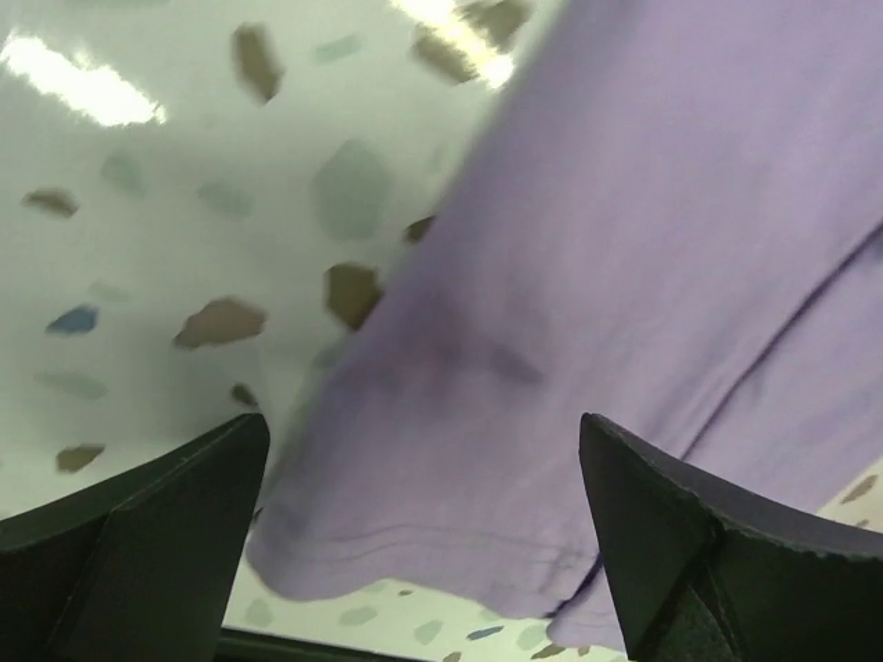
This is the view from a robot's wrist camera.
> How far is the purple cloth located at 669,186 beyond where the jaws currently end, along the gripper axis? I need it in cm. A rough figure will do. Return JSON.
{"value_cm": 5}
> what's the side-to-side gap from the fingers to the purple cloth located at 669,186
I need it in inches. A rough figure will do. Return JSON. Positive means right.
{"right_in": 3}
